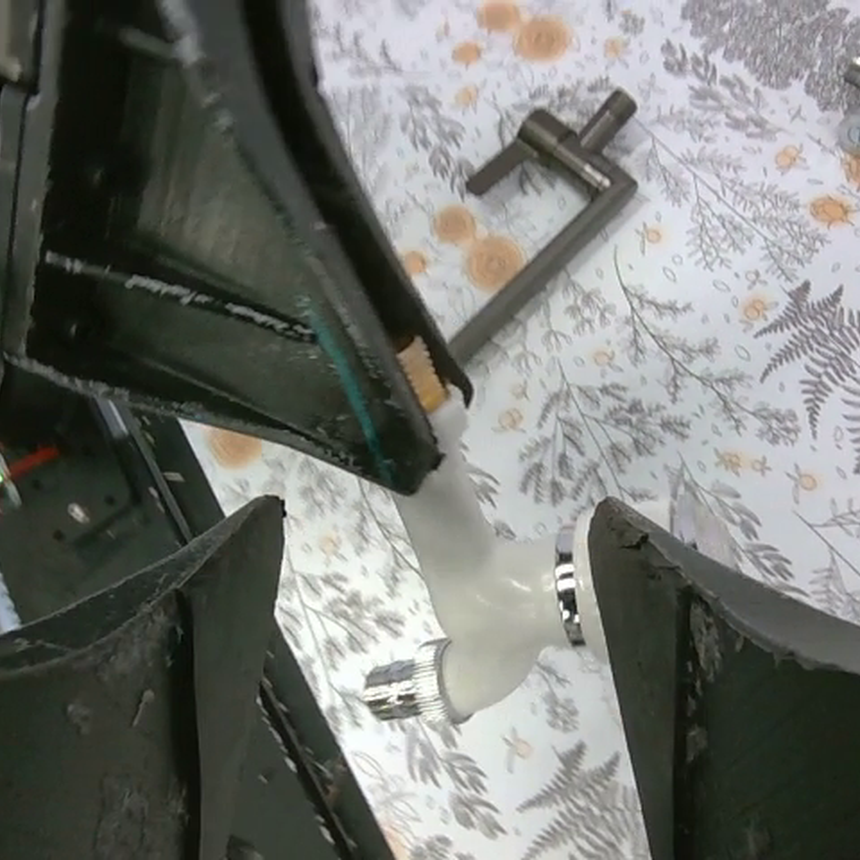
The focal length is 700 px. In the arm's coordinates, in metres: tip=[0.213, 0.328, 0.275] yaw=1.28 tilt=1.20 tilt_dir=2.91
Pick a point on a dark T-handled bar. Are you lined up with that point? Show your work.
Dark T-handled bar: pixel (545, 142)
Spot straight below the gripper: (435, 516)
Error right in the image ≈ 0.037 m
Error up in the image ≈ 0.285 m
Image right, in the arm's axes = (cos(yaw), sin(yaw)) = (cos(1.28), sin(1.28)) = (0.287, 0.958)
Image up, in the arm's axes = (-sin(yaw), cos(yaw)) = (-0.958, 0.287)
Move = error right × image right + error up × image up = 0.037 × (0.287, 0.958) + 0.285 × (-0.958, 0.287) = (-0.262, 0.117) m
New position = tip + move = (0.213, 0.328) + (-0.262, 0.117) = (-0.049, 0.445) m
Distance to move = √((-0.262)² + 0.117²) = 0.287 m
Lined up (within 0.02 m)? 0.287 ≥ 0.02, so no
